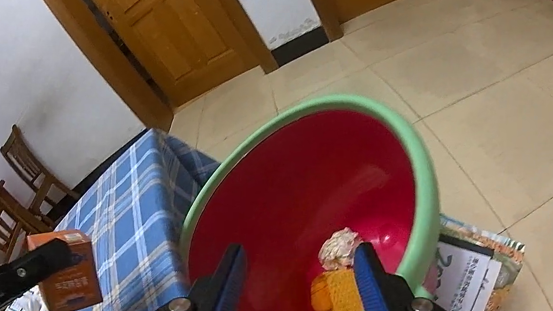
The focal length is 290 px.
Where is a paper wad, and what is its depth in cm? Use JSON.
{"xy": [338, 248], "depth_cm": 42.4}
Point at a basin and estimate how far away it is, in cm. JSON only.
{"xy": [426, 178], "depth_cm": 18.1}
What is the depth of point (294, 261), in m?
0.43
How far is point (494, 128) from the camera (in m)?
0.79
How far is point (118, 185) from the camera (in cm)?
37.0
